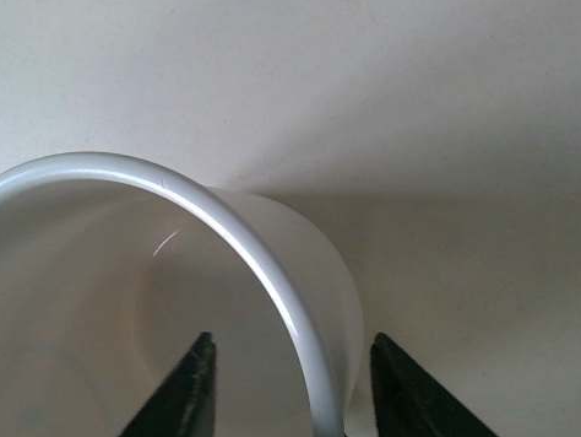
Prompt: Distance from camera: which is greater, point (42, 3) or point (412, 57)?
Response: point (42, 3)

Prompt: Using depth, how far is point (303, 168) from point (42, 3) in cm?
Response: approx. 13 centimetres

Prompt: Which object, point (169, 4) or point (462, 116), has more distance to the camera?
Response: point (169, 4)

Prompt: Need depth of point (558, 11) from the camera. Measure in cm.
Response: approx. 15 centimetres

Prompt: Find the depth of point (120, 332). Measure in cm.
Response: approx. 16 centimetres

Prompt: How far back from the lens is point (303, 168) in cm?
Response: approx. 16 centimetres

Prompt: Determine the distance from point (169, 4) to point (462, 116). Measure in cm.
Response: approx. 11 centimetres

